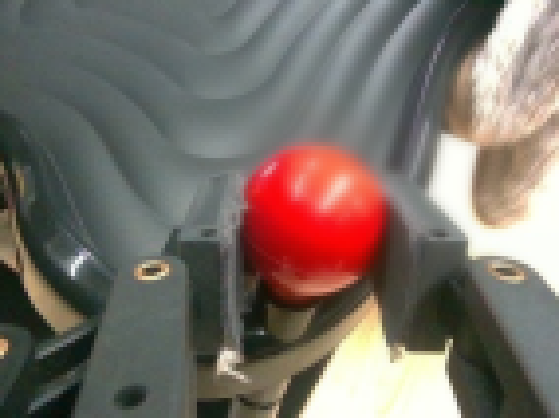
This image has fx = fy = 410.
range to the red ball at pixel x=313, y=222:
82 millimetres
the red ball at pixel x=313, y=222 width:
30 millimetres
